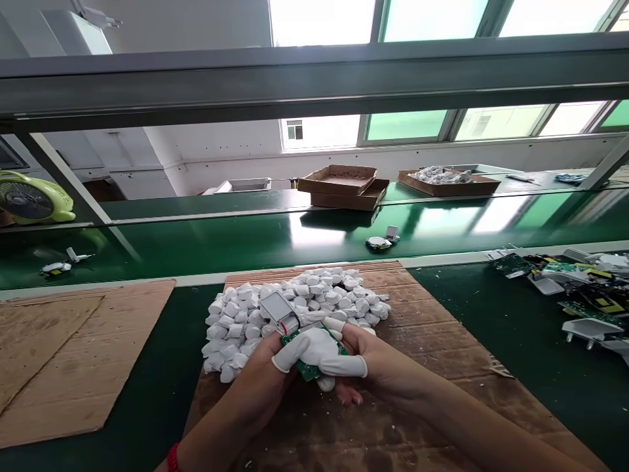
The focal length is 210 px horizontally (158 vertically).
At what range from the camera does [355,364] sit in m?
0.183

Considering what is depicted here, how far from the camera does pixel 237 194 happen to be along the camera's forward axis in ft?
3.431

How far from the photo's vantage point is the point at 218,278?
0.428 meters

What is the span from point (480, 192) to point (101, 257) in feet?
5.823

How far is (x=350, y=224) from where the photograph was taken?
849 millimetres

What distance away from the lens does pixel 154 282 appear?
0.411 metres

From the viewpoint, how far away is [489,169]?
1.619 meters

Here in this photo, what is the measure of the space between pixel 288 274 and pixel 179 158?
209.7 centimetres

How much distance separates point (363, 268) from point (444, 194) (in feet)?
2.424

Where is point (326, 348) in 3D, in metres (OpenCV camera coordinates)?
(0.010, 0.145, 0.204)

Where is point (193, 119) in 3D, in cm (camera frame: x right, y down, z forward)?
(-29.8, -37.8, 46.6)

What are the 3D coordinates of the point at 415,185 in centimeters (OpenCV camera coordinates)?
(48.8, -33.2, 107.6)

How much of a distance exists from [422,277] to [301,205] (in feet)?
2.246

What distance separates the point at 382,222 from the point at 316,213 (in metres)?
2.264

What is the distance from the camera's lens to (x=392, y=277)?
0.445 meters

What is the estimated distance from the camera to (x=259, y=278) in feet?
1.419

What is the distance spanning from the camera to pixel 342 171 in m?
1.108

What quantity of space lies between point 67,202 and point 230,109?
86.5 cm
